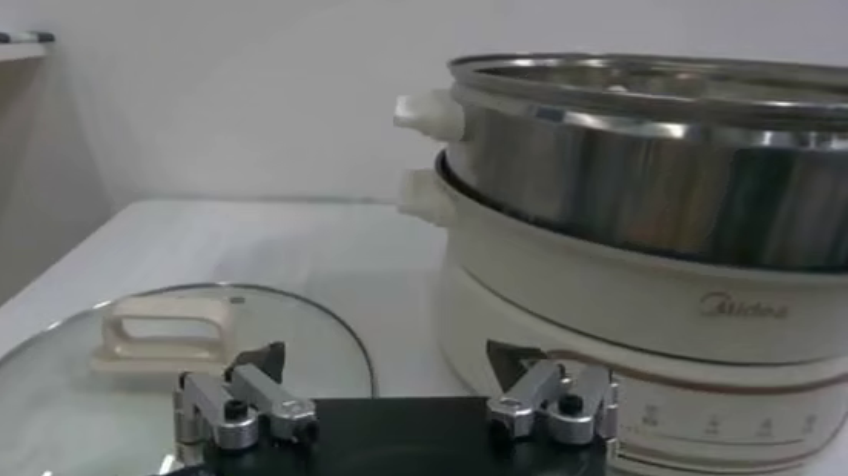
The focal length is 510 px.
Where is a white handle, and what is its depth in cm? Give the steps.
Location: (426, 112)
Edges: (395, 115), (463, 115)
Apparent size = 463 - 395 = 68 px
Actual size ~ 4.3 cm
Depth = focal length * actual size / apparent size = 510 * 4.3 / 68 = 32.2 cm
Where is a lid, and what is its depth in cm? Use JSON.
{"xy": [57, 427], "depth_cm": 32.9}
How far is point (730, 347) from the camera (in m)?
0.250
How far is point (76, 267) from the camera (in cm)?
53.1
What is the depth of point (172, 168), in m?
0.721
